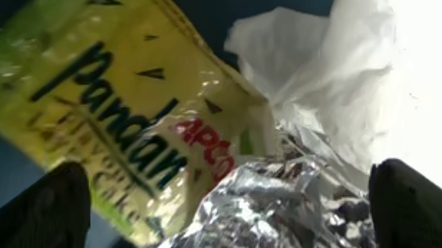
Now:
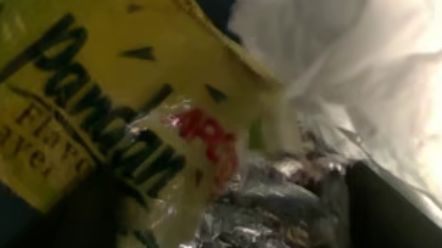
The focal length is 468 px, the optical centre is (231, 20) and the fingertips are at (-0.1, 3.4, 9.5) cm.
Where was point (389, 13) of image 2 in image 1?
[346, 38]
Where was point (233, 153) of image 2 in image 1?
[227, 156]
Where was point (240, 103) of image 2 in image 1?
[232, 115]
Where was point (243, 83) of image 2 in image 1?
[235, 100]
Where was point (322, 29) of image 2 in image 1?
[295, 52]
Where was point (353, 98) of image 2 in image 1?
[320, 104]
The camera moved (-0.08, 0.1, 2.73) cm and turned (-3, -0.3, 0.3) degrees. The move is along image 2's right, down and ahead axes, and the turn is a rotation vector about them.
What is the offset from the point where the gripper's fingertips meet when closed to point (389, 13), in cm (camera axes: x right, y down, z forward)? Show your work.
Match in image 1: (346, 38)
Lens distortion: small
With the camera's turn undone = (346, 38) rotated by (3, 0.3, -0.3) degrees = (349, 13)
Parallax in x = 349 - 389 = -40 px
Pixels from centre = 349 - 231 = 118 px
Depth = (focal length · move right - pixels from centre · move ahead) / parallax = (468 · (-0.08) - 118 · 2.73) / (-40) = (-37.44 - 322.14) / (-40) = -359.58 / (-40) = 9.0 cm
Right of the camera = (x - centre x) · depth / focal length = (389 - 231) · 9.0 / 468 = 3.0 cm
Down from the camera = (y - centre y) · depth / focal length = (13 - 20) · 9.0 / 468 = -0.1 cm
From the fingertips = (right, down, depth) - fingertips = (3.0, -0.1, 9.0) - (-0.1, 3.4, 9.5) = (3.1, -3.5, -0.5) cm
Between the fingers? no
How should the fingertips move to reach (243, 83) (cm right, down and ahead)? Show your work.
Match in image 1: (235, 100)
Lens distortion: small
With the camera's turn undone = (235, 100) rotated by (3, 0.3, -0.3) degrees = (238, 75)
Parallax in y = 75 - 83 = -8 px, too small to triangulate
Depth ≈ 8.8 cm
Right of the camera = (x - centre x) · depth / focal length = (243 - 231) · 8.8 / 468 = 0.2 cm
Down from the camera = (y - centre y) · depth / focal length = (83 - 20) · 8.8 / 468 = 1.2 cm
From the fingertips = (right, down, depth) - fingertips = (0.2, 1.2, 8.8) - (-0.1, 3.4, 9.5) = (0.3, -2.2, -0.7) cm
Between the fingers? no
